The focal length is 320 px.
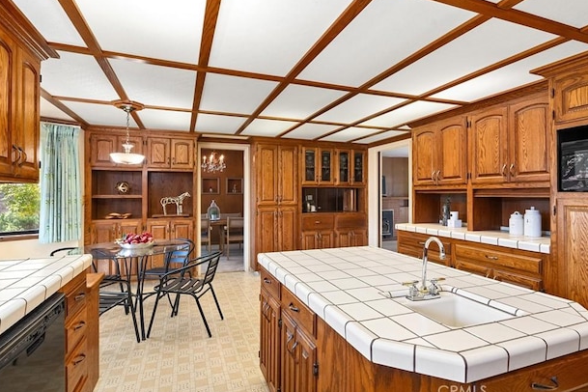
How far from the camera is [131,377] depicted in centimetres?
233

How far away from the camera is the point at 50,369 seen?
54.8 inches

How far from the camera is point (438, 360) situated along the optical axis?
854mm

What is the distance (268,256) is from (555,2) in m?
2.09

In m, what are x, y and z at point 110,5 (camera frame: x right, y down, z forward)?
(-0.91, -0.95, 1.59)

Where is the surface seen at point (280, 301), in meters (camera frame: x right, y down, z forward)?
(-0.08, 0.60, 1.80)

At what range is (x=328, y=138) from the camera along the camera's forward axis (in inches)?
211

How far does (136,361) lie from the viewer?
2541mm

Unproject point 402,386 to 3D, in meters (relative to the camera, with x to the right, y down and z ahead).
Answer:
(0.32, 0.56, 0.94)

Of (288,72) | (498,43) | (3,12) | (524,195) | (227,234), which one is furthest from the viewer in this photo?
(227,234)

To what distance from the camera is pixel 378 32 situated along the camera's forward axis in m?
1.87

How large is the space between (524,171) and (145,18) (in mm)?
3143

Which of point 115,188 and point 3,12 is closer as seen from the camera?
point 3,12

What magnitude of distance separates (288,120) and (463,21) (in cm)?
251

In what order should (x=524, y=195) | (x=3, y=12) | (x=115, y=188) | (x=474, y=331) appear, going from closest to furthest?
1. (x=474, y=331)
2. (x=3, y=12)
3. (x=524, y=195)
4. (x=115, y=188)

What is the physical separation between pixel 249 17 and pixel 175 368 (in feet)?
8.11

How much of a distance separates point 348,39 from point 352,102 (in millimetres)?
1334

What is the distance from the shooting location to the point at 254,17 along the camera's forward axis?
1705 millimetres

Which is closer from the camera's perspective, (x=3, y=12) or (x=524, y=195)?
(x=3, y=12)

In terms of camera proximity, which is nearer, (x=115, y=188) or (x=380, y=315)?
(x=380, y=315)

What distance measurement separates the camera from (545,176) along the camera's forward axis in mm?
2648

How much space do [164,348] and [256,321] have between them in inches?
36.8

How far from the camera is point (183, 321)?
3.34 meters
